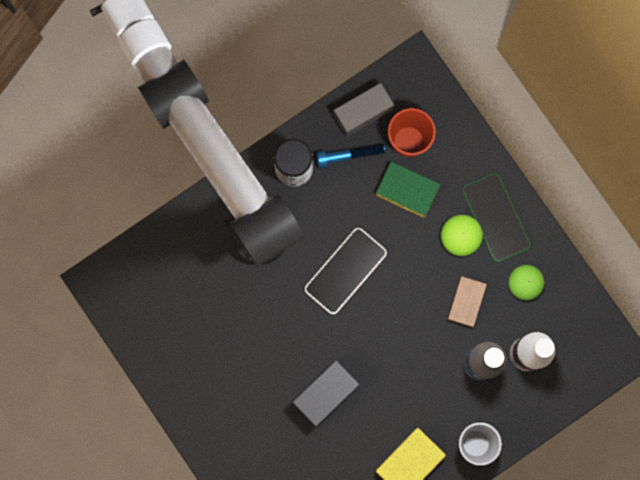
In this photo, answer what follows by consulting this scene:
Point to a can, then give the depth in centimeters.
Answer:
(293,162), 289.1 centimeters

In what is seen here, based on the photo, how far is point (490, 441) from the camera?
9.658 ft

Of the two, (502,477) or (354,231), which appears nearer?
(354,231)

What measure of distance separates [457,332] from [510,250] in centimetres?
17.1

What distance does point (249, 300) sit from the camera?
298.8cm

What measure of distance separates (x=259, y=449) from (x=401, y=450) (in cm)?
24.7

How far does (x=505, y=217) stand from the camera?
3.00 m

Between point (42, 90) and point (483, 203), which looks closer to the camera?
point (483, 203)

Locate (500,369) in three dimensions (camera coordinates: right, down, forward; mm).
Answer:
(299, 214, 2823)

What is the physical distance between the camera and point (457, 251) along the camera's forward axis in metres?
2.95

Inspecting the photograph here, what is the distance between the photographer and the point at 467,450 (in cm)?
295.6

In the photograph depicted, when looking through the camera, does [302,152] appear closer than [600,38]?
Yes

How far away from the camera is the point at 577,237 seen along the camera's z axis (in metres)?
3.92

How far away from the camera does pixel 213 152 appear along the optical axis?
254.6cm

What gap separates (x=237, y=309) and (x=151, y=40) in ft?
1.90

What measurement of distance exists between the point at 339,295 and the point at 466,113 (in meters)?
0.40

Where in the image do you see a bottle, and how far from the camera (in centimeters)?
(484, 361), 276.9 centimeters

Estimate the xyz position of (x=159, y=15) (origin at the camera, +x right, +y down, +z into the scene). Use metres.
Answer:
(-0.375, -0.524, 3.978)

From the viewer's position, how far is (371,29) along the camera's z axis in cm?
397.6
